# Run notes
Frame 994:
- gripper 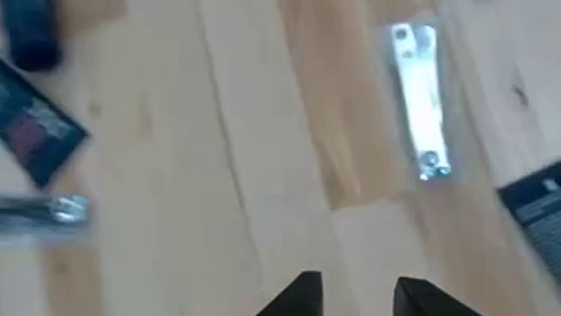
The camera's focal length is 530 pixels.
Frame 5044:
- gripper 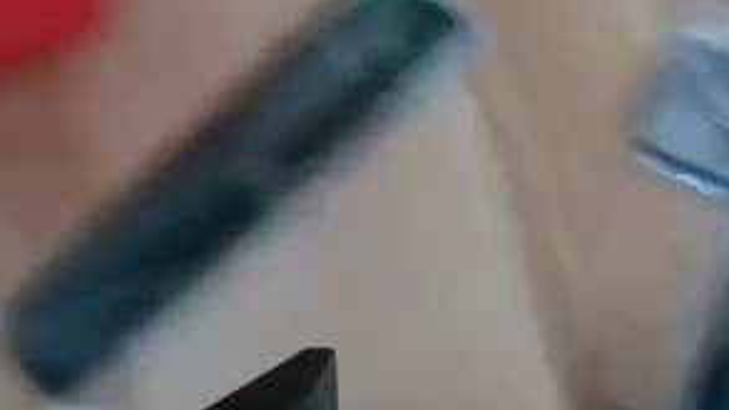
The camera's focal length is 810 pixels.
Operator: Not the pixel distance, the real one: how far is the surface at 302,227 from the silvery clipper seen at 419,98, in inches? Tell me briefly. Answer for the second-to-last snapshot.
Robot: 3.4in or so.
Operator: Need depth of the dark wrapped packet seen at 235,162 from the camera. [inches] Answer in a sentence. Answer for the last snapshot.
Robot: The camera is 7.6in from the dark wrapped packet seen at 235,162.
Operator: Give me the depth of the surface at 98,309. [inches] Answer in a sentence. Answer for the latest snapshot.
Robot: The camera is 7.5in from the surface at 98,309.
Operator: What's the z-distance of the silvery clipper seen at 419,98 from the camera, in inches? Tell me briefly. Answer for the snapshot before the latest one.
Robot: Approximately 10.0in.
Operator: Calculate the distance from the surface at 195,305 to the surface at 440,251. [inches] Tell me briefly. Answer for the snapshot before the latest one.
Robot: Best guess: 5.1in.
